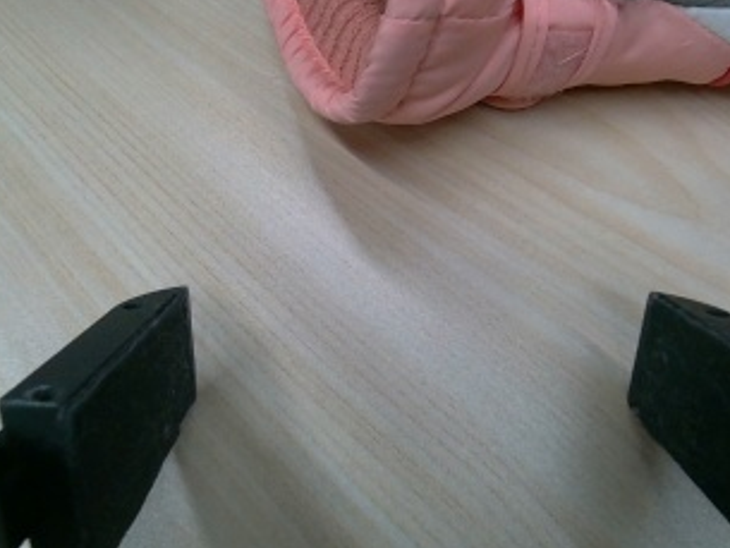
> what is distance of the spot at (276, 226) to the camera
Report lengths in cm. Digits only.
11.9
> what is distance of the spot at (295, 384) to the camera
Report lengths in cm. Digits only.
10.1
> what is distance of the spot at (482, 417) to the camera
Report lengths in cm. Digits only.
9.9
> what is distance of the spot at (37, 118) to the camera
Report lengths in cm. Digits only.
13.5
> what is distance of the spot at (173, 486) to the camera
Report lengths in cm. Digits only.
9.2
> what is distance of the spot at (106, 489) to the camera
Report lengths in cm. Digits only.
6.0
